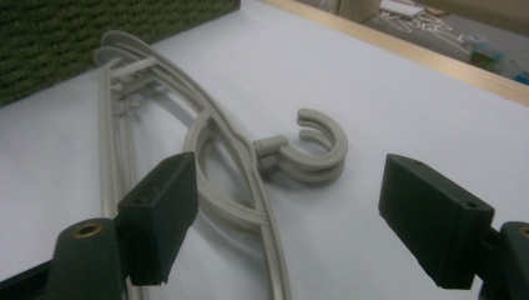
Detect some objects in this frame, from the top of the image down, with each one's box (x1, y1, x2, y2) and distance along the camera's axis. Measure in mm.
1. green woven mat: [0, 0, 240, 106]; 288 mm
2. gray plastic hanger: [95, 31, 348, 300]; 289 mm

